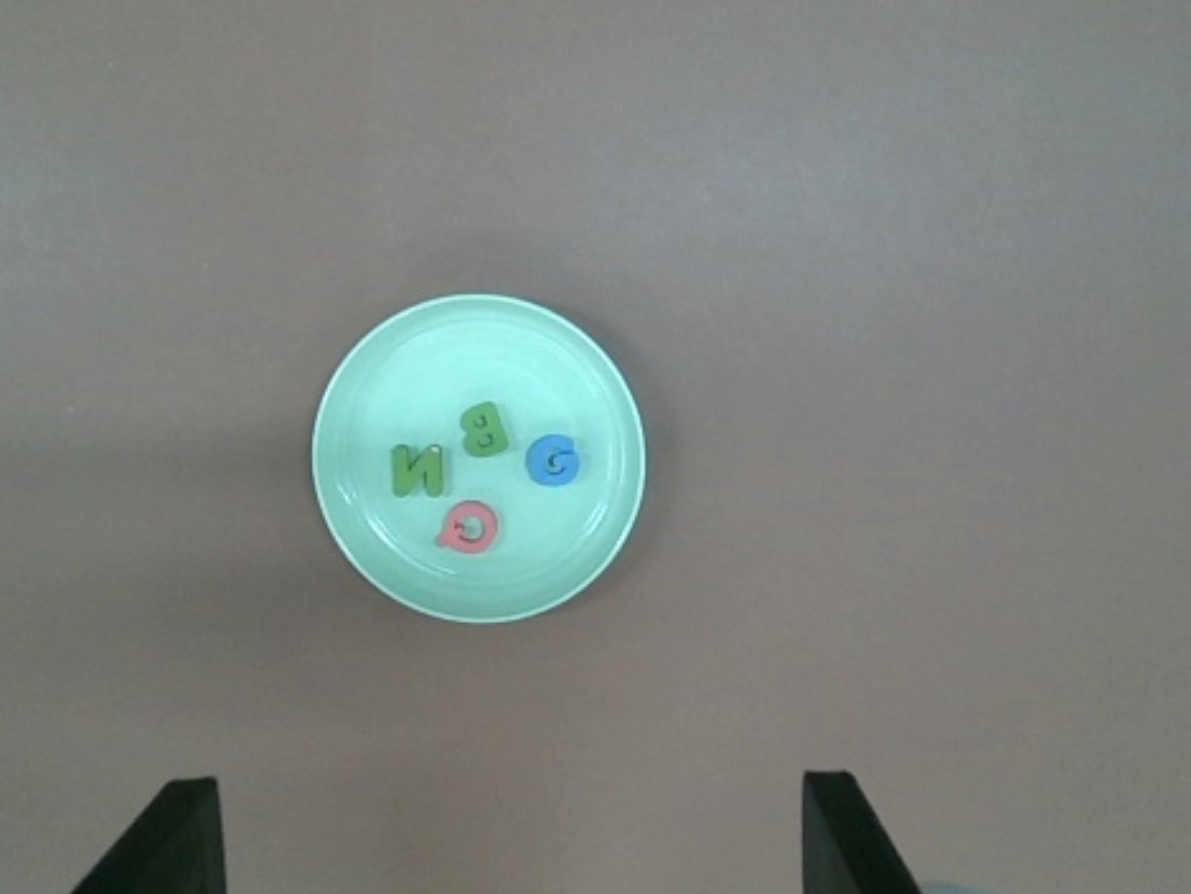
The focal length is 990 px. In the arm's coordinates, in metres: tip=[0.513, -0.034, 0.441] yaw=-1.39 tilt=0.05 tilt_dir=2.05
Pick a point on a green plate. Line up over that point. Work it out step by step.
Green plate: at (478, 440)
Going straight down, the gripper lands at: (584, 438)
Offset right in the picture ≈ -0.064 m
Offset up in the picture ≈ 0.000 m
Picture right, in the arm's axes = (cos(yaw), sin(yaw)) = (cos(-1.39), sin(-1.39)) = (0.180, -0.984)
Picture up, in the arm's axes = (-sin(yaw), cos(yaw)) = (0.984, 0.180)
Move = offset right × picture right + offset up × picture up = -0.064 × (0.180, -0.984) + 0.000 × (0.984, 0.180) = (-0.012, 0.063) m
New position = tip + move = (0.513, -0.034) + (-0.012, 0.063) = (0.501, 0.029) m
Length of the move = √((-0.012)² + 0.063²) = 0.064 m
Already lined up (within 0.02 m)? 0.064 ≥ 0.02, so no
